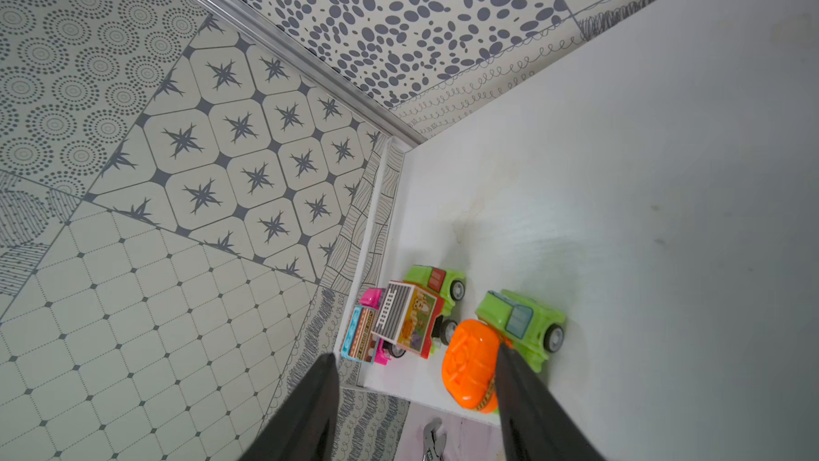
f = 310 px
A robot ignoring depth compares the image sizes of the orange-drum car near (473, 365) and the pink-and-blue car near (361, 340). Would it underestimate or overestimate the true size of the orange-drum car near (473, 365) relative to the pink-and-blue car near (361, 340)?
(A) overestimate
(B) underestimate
A
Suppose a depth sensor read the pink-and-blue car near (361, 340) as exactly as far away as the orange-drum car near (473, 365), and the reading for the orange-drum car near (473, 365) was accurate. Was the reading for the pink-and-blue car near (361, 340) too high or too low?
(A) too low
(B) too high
A
